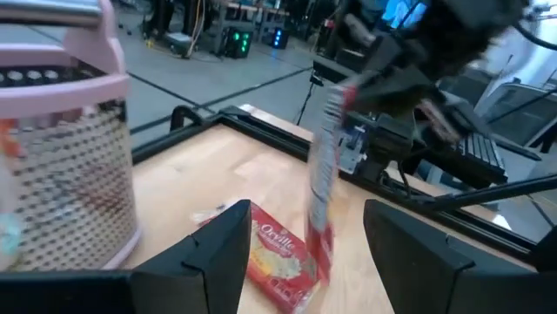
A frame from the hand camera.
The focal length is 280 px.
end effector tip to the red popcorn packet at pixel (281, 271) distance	10.2 in
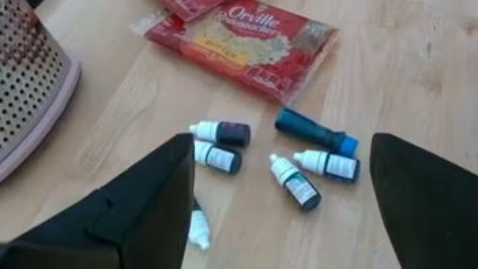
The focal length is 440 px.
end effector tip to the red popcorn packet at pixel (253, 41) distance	12.2 in
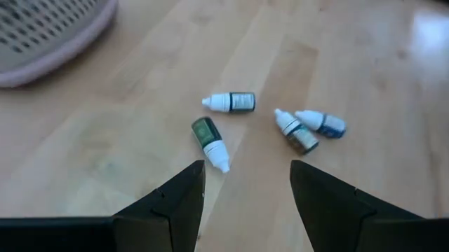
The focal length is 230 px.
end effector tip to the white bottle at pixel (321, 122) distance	5.2 in
